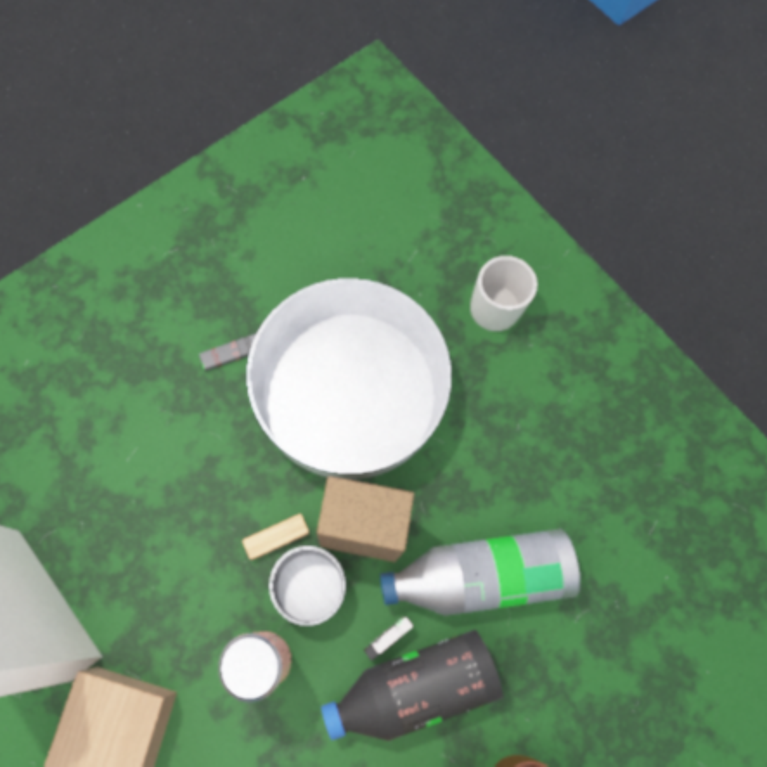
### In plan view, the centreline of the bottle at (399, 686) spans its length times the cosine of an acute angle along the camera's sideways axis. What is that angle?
Around 20°

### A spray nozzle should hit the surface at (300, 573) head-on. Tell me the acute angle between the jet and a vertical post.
Around 0°

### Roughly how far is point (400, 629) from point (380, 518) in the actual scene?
Around 14 centimetres

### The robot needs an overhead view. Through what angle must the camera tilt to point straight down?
Around 17°

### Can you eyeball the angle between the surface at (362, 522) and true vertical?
Around 90°

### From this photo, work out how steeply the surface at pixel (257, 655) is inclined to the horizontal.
Around 0°

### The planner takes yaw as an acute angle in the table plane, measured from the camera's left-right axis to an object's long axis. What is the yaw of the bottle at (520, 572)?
Around 9°

